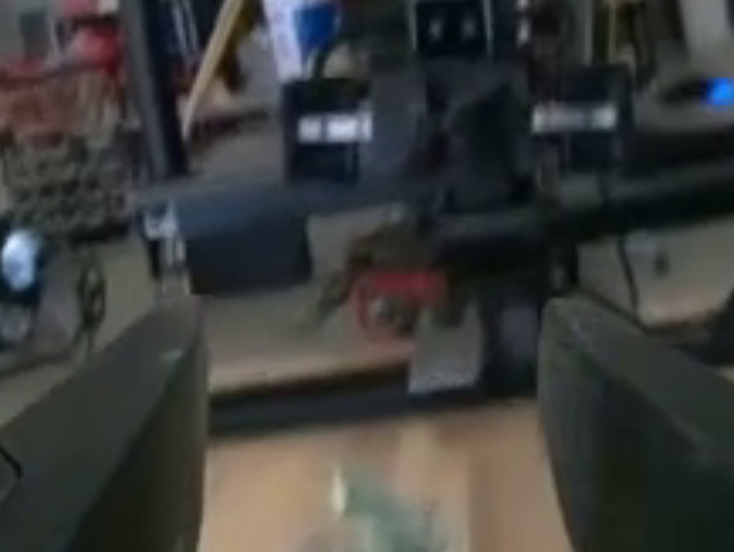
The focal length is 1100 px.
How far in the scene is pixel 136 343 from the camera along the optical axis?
9.5 cm

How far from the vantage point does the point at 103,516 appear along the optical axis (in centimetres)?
6.7

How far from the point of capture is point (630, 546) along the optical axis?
8.9cm

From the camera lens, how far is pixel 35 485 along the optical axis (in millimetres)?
69

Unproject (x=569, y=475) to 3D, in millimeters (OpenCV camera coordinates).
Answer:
(17, 17, 100)

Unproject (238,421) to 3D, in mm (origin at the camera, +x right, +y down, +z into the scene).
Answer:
(-82, 90, 696)

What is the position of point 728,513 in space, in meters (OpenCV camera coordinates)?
(0.023, 0.015, 0.074)

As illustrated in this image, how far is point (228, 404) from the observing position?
706 millimetres

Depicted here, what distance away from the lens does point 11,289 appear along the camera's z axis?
3527 mm

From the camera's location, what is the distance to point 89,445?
74 mm

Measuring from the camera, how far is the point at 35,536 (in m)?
0.063

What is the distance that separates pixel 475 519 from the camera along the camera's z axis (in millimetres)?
512
